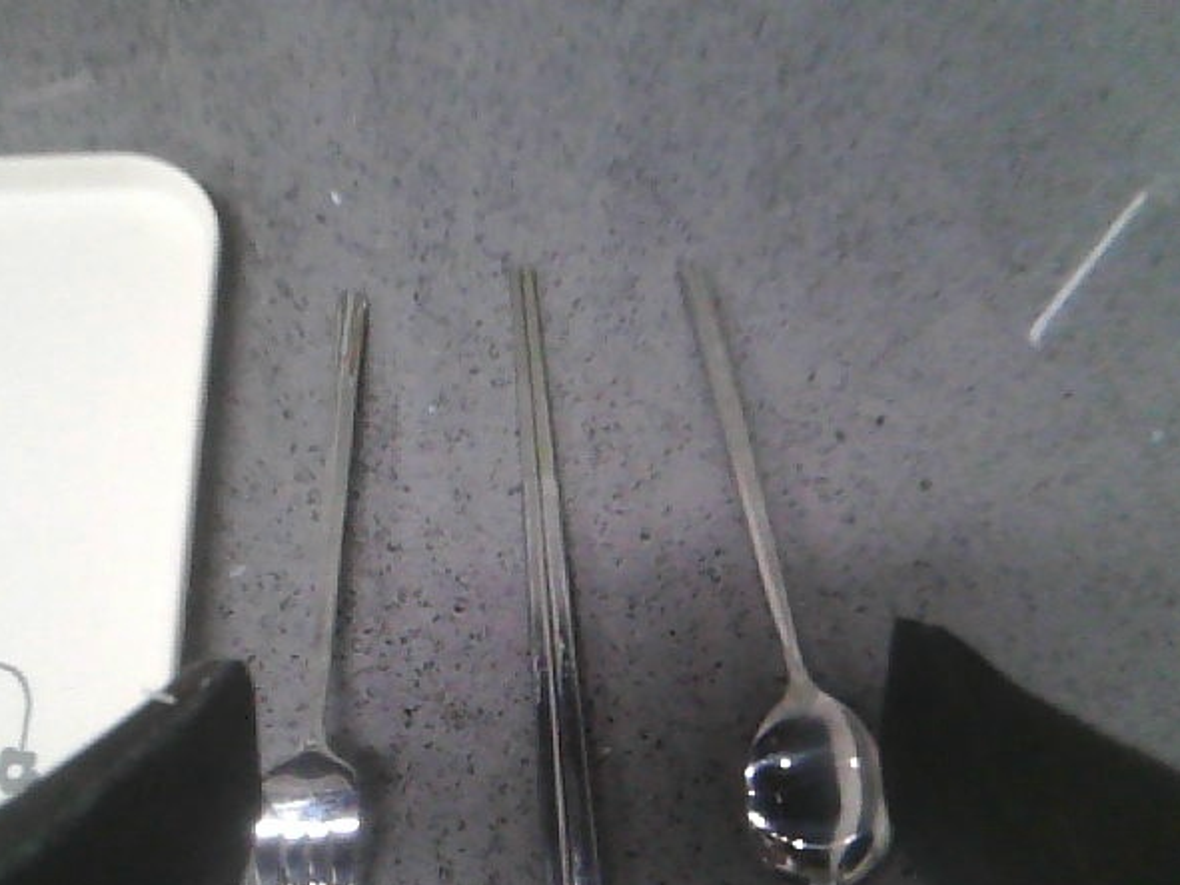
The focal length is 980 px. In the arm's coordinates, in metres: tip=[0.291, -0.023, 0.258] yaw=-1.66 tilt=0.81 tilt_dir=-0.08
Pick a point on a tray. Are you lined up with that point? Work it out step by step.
Tray: pixel (46, 460)
Going straight down, the gripper lands at: (588, 836)
Error right in the picture ≈ -0.150 m
Error up in the picture ≈ 0.100 m
Picture right, in the arm's axes = (cos(yaw), sin(yaw)) = (cos(-1.66), sin(-1.66)) = (-0.089, -0.996)
Picture up, in the arm's axes = (-sin(yaw), cos(yaw)) = (0.996, -0.089)
Move = error right · picture right + error up · picture up = -0.150 · (-0.089, -0.996) + 0.100 · (0.996, -0.089) = (0.113, 0.141) m
Target = tip + move = (0.291, -0.023) + (0.113, 0.141) = (0.404, 0.118) m
Distance to move = √(0.113² + 0.141²) = 0.181 m
Lined up (within 0.02 m)? 0.181 ≥ 0.02, so no
